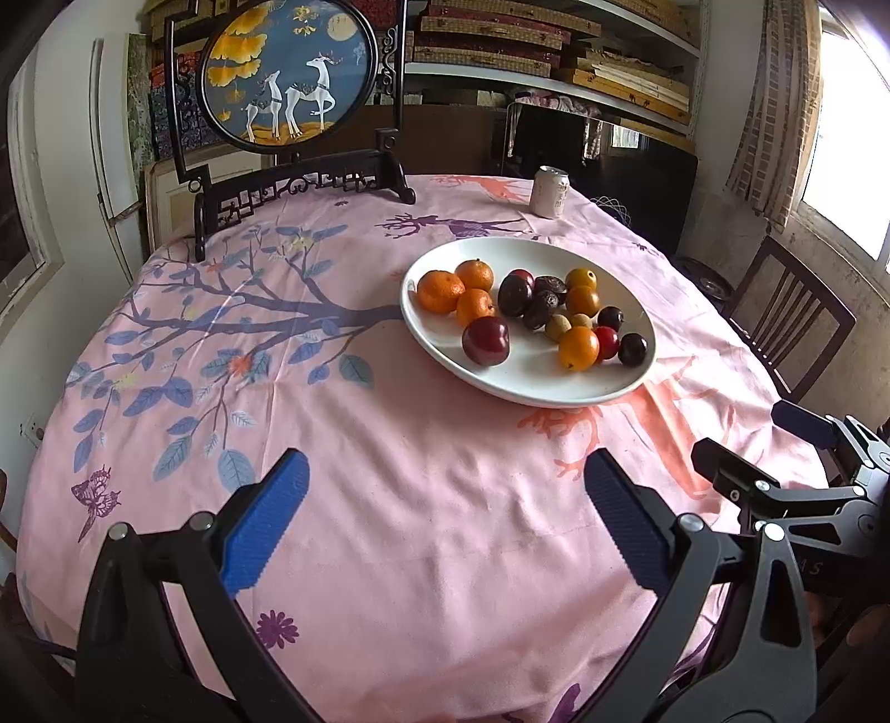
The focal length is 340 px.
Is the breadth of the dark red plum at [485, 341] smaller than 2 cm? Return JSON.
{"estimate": false}
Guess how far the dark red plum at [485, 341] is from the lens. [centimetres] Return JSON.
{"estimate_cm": 26.4}
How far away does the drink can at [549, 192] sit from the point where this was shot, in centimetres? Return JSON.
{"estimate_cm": 54.1}
